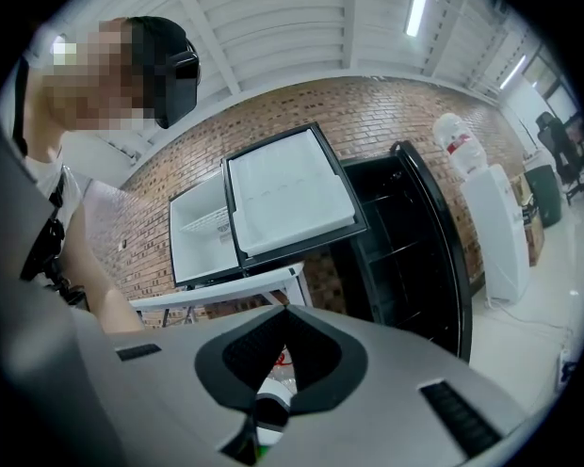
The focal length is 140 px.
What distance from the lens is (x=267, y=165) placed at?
1.504 ft

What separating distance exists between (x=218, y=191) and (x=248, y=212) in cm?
33.5

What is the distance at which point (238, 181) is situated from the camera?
0.458 meters

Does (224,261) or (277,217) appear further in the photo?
(224,261)

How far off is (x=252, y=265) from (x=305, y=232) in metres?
0.182

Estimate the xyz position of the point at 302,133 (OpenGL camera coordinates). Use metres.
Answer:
(0.042, 0.372, -0.461)

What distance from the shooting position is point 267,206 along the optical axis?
16.71 inches

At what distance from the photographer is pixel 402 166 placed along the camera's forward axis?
46.2cm

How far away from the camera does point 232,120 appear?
106.9 cm

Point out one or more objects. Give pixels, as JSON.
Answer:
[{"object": "tall black cabinet", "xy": [407, 247]}]

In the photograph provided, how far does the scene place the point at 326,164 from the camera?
416 mm

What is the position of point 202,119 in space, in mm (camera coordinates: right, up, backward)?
(-954, 1244, -1119)

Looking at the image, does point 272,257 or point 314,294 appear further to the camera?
point 314,294

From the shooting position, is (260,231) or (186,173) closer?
(260,231)

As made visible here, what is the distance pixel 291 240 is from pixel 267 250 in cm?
7.9

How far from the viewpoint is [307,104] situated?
0.997m

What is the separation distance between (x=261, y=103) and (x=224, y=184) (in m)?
1.241

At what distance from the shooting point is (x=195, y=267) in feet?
2.058
